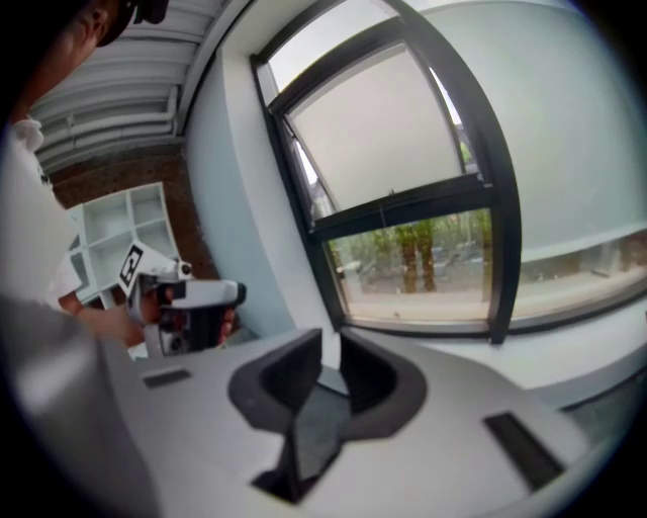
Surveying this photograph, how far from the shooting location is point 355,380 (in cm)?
8.9

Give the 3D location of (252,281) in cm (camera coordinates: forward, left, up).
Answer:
(86.8, 45.4, -17.0)

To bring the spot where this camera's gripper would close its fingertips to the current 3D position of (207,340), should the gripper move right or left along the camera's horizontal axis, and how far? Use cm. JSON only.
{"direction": "left", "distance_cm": 14.5}

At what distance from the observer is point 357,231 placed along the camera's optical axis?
2.278 ft

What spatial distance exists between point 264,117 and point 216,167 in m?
0.42

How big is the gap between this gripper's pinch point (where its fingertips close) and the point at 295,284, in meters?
0.70

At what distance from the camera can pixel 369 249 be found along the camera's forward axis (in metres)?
0.90

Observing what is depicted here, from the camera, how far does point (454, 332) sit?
0.56 metres

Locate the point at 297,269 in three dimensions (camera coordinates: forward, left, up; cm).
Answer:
(80.8, 15.5, -8.5)

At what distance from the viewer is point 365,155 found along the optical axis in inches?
29.98

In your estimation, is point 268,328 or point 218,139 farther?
point 268,328

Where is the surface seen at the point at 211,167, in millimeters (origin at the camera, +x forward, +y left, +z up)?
(764, 738, 557)

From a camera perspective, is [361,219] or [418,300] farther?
[418,300]

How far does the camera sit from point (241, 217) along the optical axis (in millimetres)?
697

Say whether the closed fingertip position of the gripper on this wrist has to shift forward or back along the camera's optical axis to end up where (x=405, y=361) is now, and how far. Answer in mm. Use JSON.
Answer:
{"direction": "back", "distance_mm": 45}

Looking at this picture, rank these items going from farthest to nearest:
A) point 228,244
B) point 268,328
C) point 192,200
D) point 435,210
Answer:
1. point 192,200
2. point 268,328
3. point 228,244
4. point 435,210

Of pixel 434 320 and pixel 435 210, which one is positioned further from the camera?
pixel 434 320

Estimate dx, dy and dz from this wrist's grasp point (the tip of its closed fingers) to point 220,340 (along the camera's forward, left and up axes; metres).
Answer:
(0.052, 0.130, -0.059)

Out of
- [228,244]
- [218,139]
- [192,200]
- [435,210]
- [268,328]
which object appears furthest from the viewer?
[192,200]

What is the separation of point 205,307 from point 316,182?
0.96 meters

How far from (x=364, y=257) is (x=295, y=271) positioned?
0.44 m

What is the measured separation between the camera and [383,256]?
87.1 cm

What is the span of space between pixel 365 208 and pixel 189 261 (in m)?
1.60

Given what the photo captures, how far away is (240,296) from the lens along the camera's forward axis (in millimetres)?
146

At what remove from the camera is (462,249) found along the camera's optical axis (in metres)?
0.59

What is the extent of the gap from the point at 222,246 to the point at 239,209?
1.623 feet

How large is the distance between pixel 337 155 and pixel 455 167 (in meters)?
0.66
